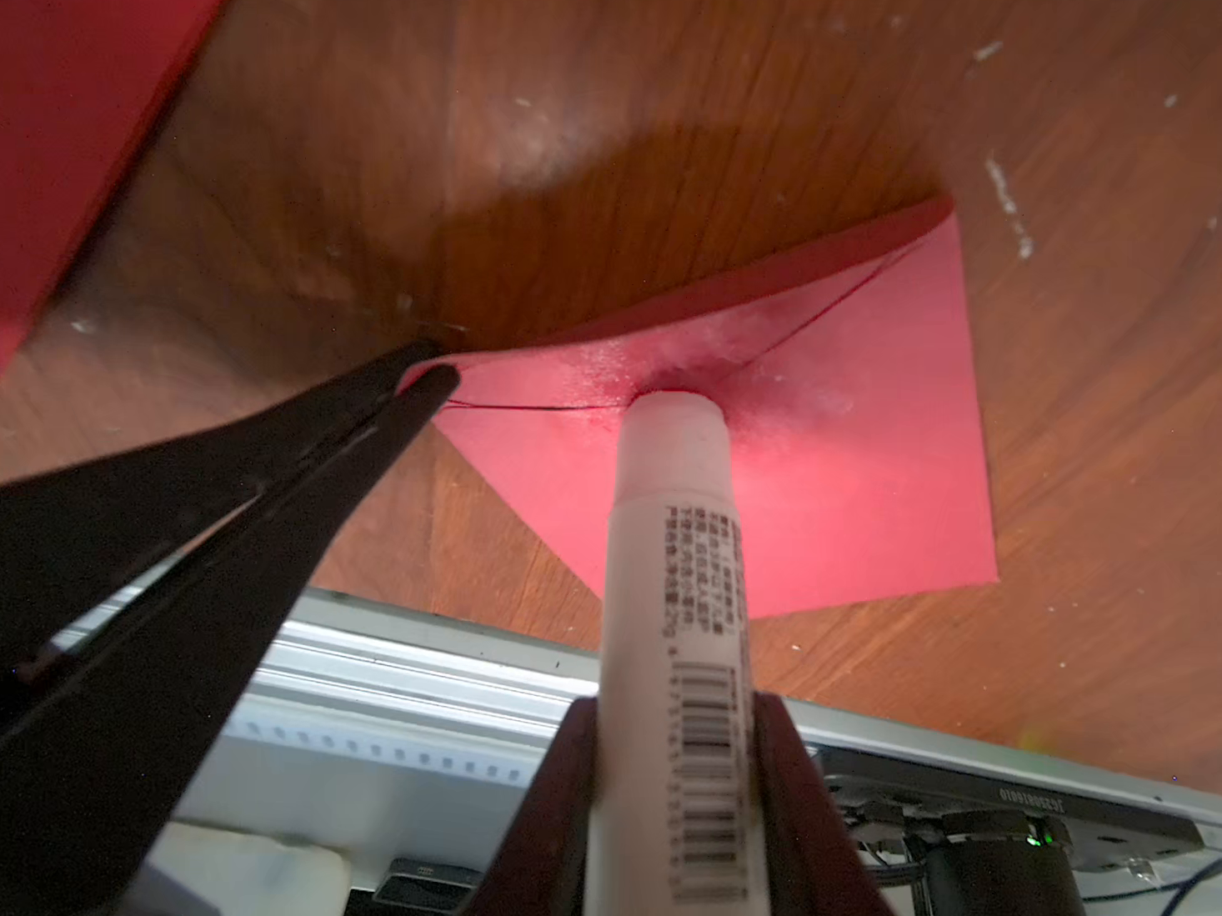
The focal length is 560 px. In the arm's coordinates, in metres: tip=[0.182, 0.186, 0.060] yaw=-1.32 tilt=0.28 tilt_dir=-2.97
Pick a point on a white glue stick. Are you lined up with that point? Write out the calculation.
White glue stick: pixel (673, 825)
Where the gripper would land: (692, 483)
Offset right in the picture ≈ -0.001 m
Offset up in the picture ≈ 0.021 m (as if seen from straight overhead; perspective puts the point's pixel below the landing spot)
Picture right, in the arm's axes = (cos(yaw), sin(yaw)) = (cos(-1.32), sin(-1.32)) = (0.248, -0.969)
Picture up, in the arm's axes = (-sin(yaw), cos(yaw)) = (0.969, 0.248)
Move = offset right × picture right + offset up × picture up = -0.001 × (0.248, -0.969) + 0.021 × (0.969, 0.248) = (0.020, 0.006) m
Goal = tip + move = (0.182, 0.186) + (0.020, 0.006) = (0.202, 0.192) m
Distance to move = √(0.020² + 0.006²) = 0.021 m
Lined up (within 0.02 m)? 0.021 ≥ 0.02, so no
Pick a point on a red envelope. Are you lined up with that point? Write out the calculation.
Red envelope: pixel (823, 339)
Where the gripper would land: (692, 483)
Offset right in the picture ≈ 0.024 m
Offset up in the picture ≈ 0.040 m
Picture right, in the arm's axes = (cos(yaw), sin(yaw)) = (cos(-1.32), sin(-1.32)) = (0.248, -0.969)
Picture up, in the arm's axes = (-sin(yaw), cos(yaw)) = (0.969, 0.248)
Move = offset right × picture right + offset up × picture up = 0.024 × (0.248, -0.969) + 0.040 × (0.969, 0.248) = (0.045, -0.013) m
Goal = tip + move = (0.182, 0.186) + (0.045, -0.013) = (0.227, 0.173) m
Distance to move = √(0.045² + (-0.013)²) = 0.047 m
Lined up (within 0.02 m)? 0.047 ≥ 0.02, so no
